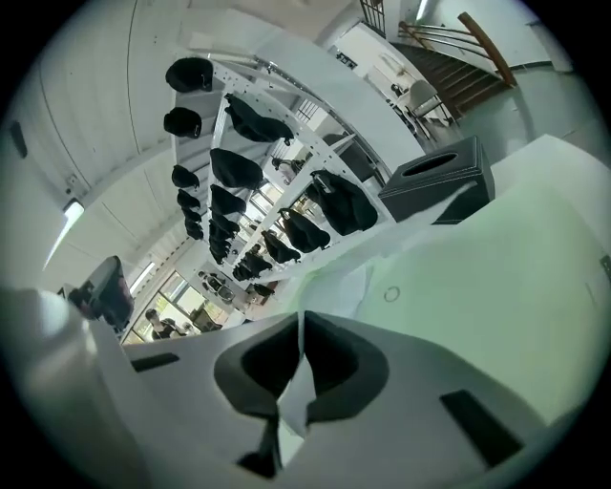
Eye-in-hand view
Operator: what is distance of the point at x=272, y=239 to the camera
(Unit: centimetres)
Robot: 77.9 cm
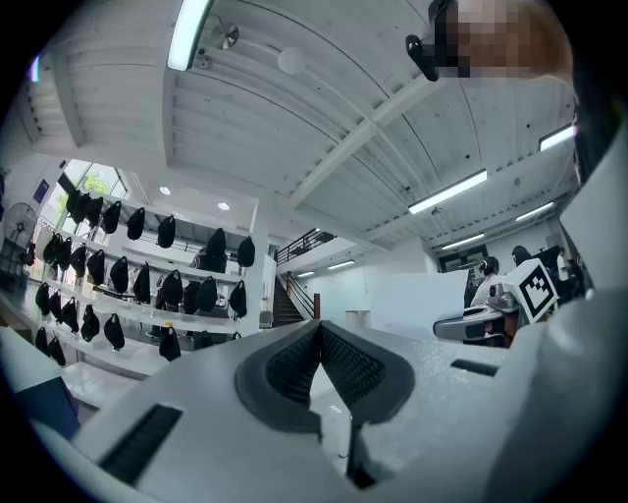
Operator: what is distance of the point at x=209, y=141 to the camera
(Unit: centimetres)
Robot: 128.3 cm
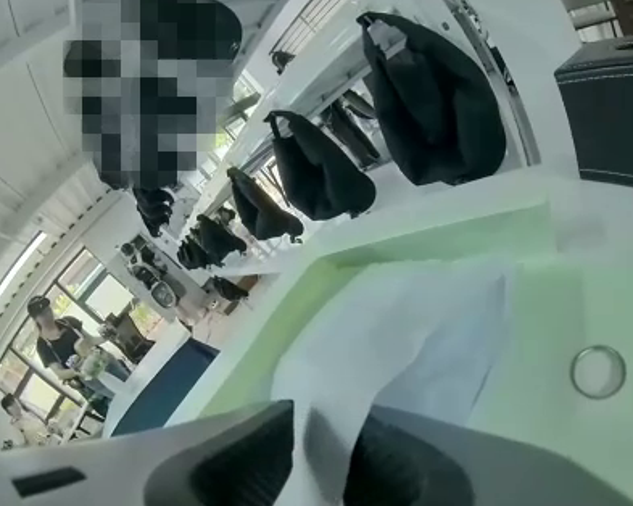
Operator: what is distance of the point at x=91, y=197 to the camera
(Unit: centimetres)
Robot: 323.7 cm
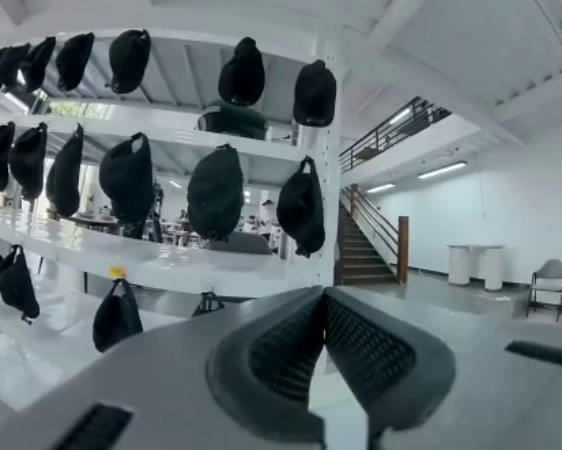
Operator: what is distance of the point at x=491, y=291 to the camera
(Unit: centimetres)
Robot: 222.8 cm
